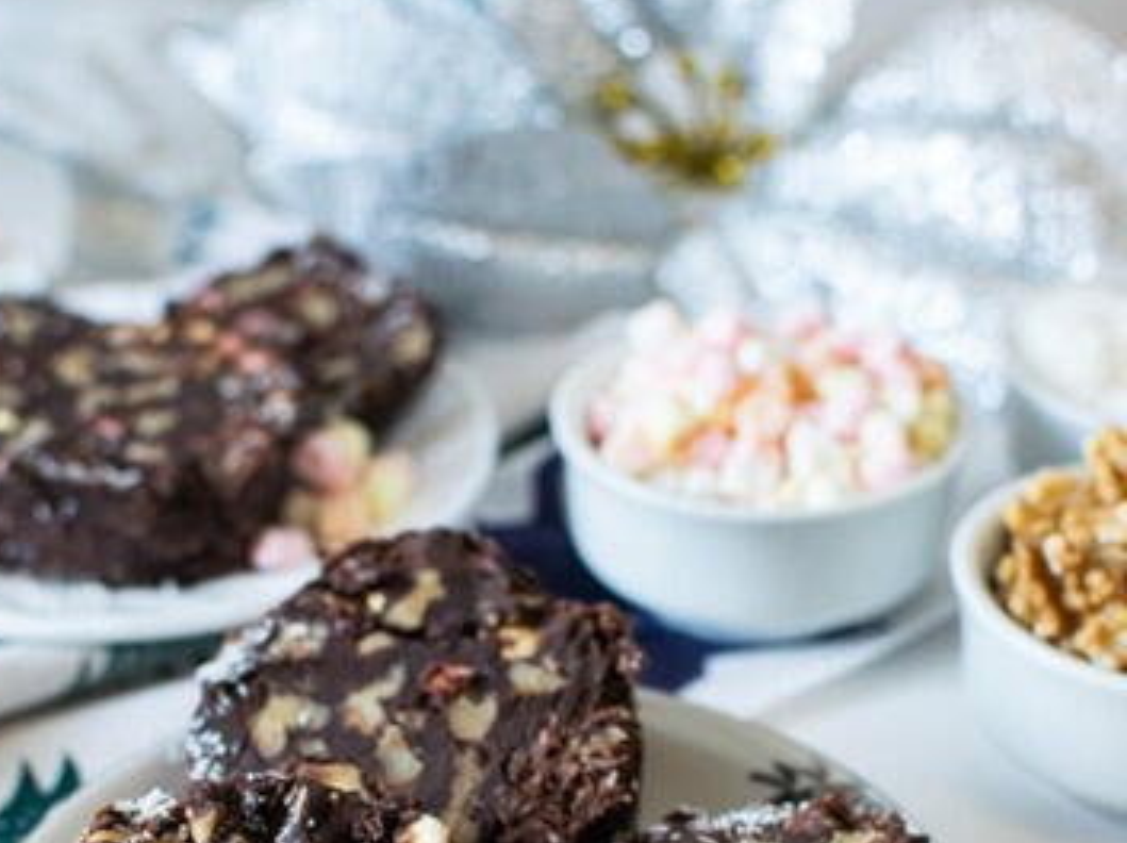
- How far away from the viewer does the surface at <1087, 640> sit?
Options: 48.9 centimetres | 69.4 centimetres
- 69.4 centimetres
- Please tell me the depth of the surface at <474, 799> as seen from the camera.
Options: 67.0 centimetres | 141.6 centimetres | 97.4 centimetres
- 67.0 centimetres
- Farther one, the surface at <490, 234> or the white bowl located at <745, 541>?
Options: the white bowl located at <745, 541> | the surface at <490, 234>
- the surface at <490, 234>
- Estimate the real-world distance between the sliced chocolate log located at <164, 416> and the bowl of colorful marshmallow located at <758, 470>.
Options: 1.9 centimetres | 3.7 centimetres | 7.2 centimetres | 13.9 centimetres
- 13.9 centimetres
